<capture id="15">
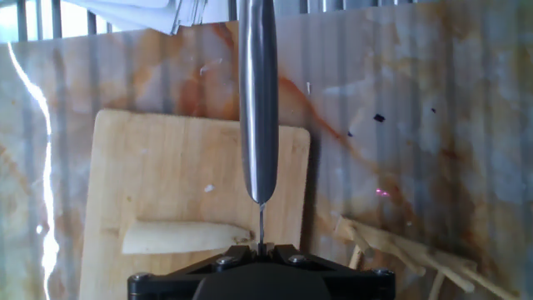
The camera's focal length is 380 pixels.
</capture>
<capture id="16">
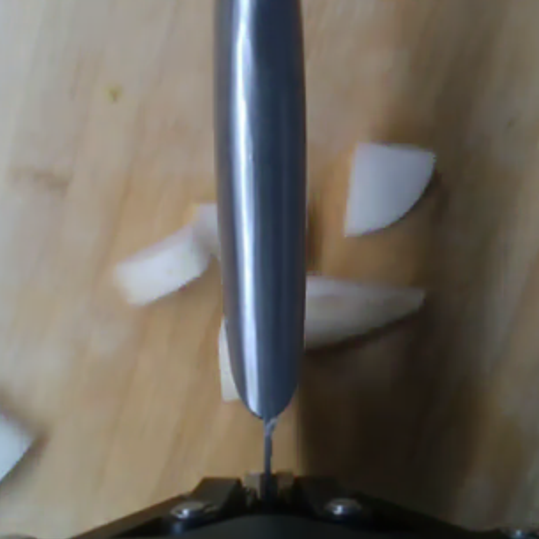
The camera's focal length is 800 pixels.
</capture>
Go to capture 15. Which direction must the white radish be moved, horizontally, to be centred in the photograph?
right

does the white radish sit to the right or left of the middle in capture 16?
right

